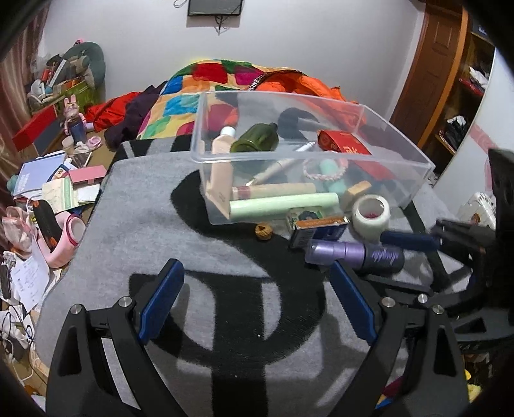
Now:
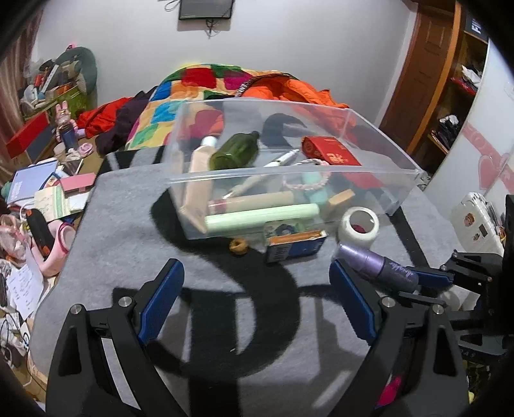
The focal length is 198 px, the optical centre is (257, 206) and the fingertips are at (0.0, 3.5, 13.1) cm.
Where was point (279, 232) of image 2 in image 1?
[303, 218]
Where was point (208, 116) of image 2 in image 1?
[222, 110]
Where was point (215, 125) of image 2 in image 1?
[229, 118]
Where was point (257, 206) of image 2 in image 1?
[279, 194]
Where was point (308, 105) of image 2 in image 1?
[322, 99]
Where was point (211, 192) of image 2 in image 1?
[233, 179]
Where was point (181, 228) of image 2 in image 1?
[206, 213]
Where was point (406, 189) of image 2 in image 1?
[417, 184]
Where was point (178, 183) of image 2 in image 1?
[207, 165]
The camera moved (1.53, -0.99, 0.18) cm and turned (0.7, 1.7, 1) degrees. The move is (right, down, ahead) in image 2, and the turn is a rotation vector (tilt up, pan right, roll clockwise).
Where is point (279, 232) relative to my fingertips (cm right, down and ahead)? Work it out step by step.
Same point in image 1: (303, 218)
Lens distortion: small
Without the rotation = (303, 218) rotated by (-0.7, -1.7, -1) degrees = (297, 220)
Disparity in x = 297 - 279 = 18 px
Pixels from centre = 297 - 257 = 40 px
Depth = (focal length * move right - pixels from centre * move ahead) / disparity = (198 * 1.53 - 40 * 0.18) / 18 = (302.94 - 7.2) / 18 = 295.74 / 18 = 16.4 cm
Right of the camera = (x - centre x) * depth / focal length = (279 - 257) * 16.4 / 198 = 1.8 cm
Down from the camera = (y - centre y) * depth / focal length = (232 - 206) * 16.4 / 198 = 2.2 cm
Offset = (right, down, depth) - fingertips = (1.8, 2.2, 16.4) - (0.0, 3.5, 13.1) = (1.8, -1.3, 3.3) cm
Between the fingers? no
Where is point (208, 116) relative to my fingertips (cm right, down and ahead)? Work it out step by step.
Same point in image 1: (222, 110)
Lens distortion: too large to triangulate
Depth by eye ~ 23.3 cm
Right of the camera ~ -6.3 cm
Down from the camera ~ -11.7 cm
Offset = (right, down, depth) - fingertips = (-6.3, -11.7, 23.3) - (0.0, 3.5, 13.1) = (-6.3, -15.2, 10.2) cm
Between the fingers? no
